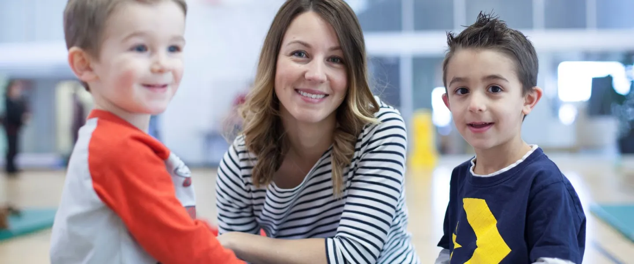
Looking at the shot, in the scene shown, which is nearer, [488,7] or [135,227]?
[135,227]

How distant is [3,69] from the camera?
11359 millimetres

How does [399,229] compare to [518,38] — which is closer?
[518,38]

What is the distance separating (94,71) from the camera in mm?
1124

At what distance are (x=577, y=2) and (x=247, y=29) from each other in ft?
24.6

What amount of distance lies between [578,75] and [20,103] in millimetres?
11742

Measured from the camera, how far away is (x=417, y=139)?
34.4ft

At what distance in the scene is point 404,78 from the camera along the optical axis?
38.4 ft

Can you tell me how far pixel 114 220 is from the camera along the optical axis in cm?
109

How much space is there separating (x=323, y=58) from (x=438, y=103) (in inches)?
407

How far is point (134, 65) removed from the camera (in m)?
1.10

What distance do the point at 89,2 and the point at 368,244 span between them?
1.01m

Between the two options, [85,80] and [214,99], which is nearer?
[85,80]

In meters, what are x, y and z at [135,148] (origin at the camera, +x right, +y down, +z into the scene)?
(-0.38, 0.04, 1.06)

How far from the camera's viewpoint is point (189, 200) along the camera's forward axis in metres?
1.26

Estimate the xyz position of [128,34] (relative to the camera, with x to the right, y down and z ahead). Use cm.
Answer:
(-41, -21, 109)

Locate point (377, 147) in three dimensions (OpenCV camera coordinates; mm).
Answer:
(197, 50, 1646)

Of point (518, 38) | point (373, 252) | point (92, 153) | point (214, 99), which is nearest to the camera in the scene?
point (92, 153)

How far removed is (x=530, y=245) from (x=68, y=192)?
107cm

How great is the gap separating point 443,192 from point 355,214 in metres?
4.92

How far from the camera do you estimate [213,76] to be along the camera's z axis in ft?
35.5

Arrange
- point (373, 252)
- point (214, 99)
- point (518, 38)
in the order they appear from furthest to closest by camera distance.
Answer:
point (214, 99) > point (373, 252) > point (518, 38)

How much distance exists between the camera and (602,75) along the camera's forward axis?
11289 mm
